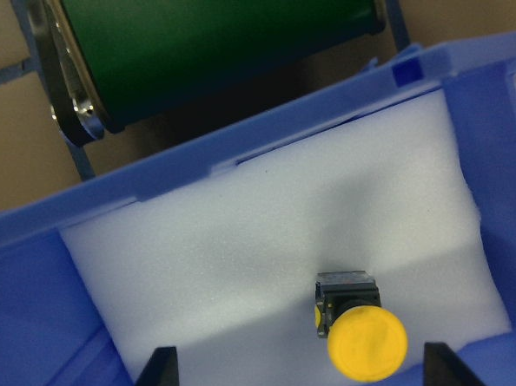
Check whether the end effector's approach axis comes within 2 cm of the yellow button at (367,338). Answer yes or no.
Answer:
No
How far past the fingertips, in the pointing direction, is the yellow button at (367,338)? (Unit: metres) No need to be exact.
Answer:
0.03 m
